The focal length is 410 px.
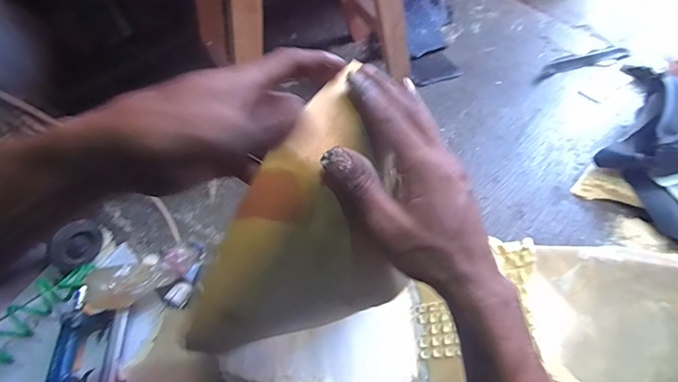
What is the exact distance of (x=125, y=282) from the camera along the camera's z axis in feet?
2.231

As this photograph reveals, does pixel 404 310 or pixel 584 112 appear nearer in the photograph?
pixel 404 310

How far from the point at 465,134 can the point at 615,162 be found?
298 millimetres

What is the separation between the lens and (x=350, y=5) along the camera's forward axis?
101.7 cm

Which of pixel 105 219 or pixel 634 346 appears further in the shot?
pixel 105 219

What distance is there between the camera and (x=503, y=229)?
78.7 centimetres

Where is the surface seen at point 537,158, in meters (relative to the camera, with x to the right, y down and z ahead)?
(0.425, -0.071, 0.865)

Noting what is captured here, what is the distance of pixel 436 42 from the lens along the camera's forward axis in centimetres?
107.4

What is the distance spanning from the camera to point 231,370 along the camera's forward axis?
56.1 cm

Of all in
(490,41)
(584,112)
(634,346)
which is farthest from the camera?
(490,41)

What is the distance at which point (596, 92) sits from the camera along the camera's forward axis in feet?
3.119

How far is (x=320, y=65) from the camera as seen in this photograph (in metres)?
0.291

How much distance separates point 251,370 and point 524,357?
40.6 cm

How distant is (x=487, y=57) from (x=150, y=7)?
91.8cm

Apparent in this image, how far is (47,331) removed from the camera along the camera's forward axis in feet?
2.313

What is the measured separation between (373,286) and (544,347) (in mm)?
293

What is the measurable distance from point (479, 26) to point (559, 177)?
510mm

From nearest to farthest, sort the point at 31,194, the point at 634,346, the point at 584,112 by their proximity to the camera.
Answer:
the point at 31,194, the point at 634,346, the point at 584,112

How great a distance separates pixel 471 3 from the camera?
45.81 inches

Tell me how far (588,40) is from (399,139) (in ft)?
3.444

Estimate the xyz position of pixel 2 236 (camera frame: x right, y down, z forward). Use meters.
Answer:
(-0.208, 0.028, 0.263)

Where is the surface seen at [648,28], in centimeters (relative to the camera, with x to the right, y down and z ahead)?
(95.5, -49.9, 122.9)

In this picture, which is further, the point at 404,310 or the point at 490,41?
the point at 490,41
